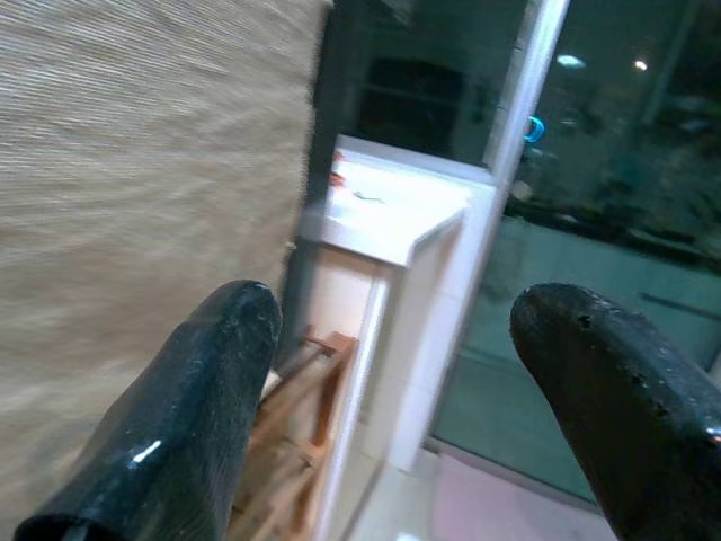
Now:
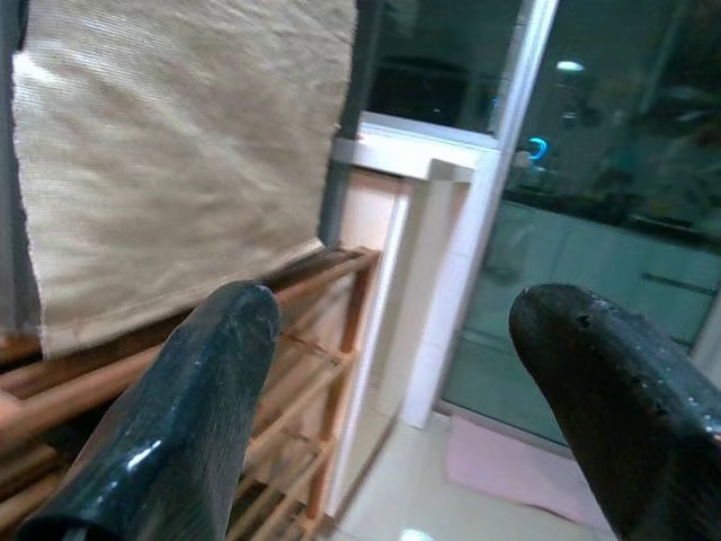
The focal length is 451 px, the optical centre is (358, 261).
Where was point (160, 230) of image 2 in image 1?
out of view
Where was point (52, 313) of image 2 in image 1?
out of view
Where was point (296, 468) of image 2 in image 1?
out of view
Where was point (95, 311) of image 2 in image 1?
out of view
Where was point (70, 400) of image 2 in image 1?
out of view
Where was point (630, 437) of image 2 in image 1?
on the gripper
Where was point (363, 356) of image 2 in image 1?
[341, 442]
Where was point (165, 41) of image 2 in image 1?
out of view
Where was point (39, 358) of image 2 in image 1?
out of view
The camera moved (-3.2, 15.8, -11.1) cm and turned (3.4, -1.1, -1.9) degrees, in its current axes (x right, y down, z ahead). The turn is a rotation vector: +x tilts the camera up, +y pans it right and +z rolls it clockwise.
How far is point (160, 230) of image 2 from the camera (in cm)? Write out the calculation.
Match in image 1: out of view, so can't triangulate
Depth ≈ 30.2 cm
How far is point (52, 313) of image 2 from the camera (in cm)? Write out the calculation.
Match in image 1: out of view, so can't triangulate
Depth ≈ 25.1 cm
